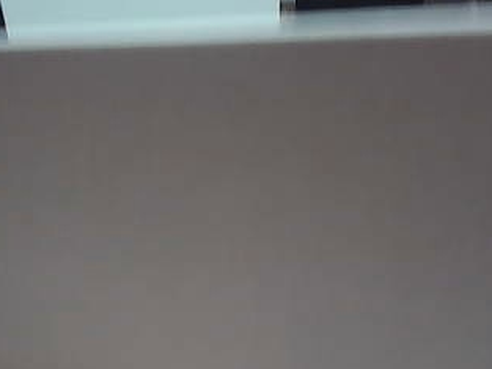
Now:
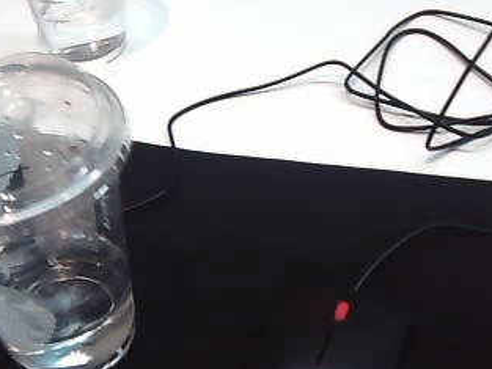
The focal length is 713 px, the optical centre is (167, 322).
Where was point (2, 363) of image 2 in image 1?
out of view
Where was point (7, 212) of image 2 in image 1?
out of view
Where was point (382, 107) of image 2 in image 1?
out of view
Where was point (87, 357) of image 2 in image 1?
out of view
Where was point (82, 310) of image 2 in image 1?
out of view
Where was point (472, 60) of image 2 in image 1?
out of view
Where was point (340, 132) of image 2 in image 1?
out of view
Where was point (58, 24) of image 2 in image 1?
out of view
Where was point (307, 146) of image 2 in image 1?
out of view
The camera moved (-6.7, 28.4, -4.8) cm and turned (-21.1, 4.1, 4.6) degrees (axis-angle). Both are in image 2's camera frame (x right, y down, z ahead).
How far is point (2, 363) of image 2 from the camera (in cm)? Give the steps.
Same point in image 1: out of view, so can't triangulate
Estimated depth: about 35.6 cm
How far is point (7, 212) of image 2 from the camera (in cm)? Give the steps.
Same point in image 1: out of view, so can't triangulate
Estimated depth: about 24.9 cm
